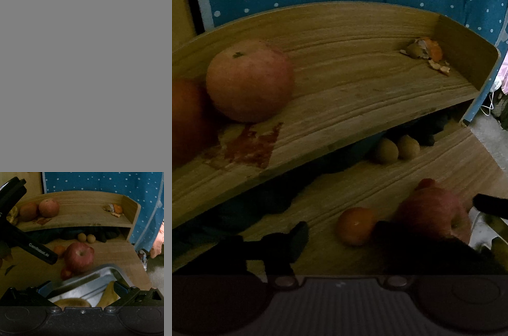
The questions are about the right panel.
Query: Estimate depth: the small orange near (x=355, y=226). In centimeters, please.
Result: approx. 14.5 cm
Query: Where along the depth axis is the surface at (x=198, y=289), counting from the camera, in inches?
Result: approx. 1.7 in
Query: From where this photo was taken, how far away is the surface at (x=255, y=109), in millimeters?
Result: approx. 115 mm
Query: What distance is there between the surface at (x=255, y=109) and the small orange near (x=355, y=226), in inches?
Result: approx. 4.5 in
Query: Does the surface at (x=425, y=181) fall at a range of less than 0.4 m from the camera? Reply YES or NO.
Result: YES
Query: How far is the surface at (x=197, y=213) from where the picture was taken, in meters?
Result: approx. 0.106 m
